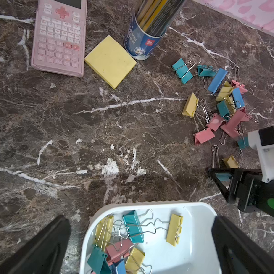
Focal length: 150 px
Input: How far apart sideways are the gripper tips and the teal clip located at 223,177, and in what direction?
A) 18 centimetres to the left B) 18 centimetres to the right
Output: B
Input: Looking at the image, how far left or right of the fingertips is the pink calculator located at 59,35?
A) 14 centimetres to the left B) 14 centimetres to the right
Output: A
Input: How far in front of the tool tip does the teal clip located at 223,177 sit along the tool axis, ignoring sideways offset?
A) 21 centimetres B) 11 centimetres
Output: A
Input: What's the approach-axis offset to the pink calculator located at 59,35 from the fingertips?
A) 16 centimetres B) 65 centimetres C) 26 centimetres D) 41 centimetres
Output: C
